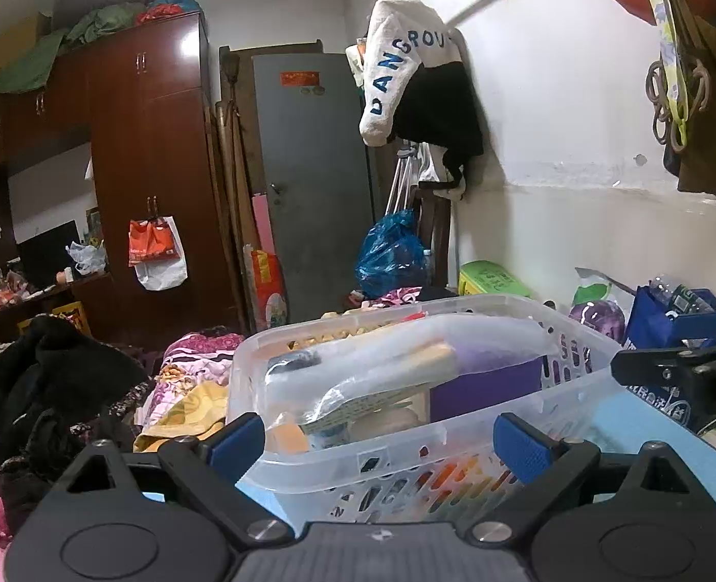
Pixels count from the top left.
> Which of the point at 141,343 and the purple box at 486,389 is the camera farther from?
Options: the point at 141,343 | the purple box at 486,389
the point at 141,343
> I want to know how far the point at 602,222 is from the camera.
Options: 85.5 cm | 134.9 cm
85.5 cm
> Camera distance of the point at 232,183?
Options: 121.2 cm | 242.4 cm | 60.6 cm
242.4 cm
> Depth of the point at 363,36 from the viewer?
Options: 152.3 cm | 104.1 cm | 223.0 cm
223.0 cm
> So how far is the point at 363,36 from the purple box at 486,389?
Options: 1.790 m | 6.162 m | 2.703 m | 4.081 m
2.703 m
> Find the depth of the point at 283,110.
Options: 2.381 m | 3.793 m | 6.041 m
2.381 m
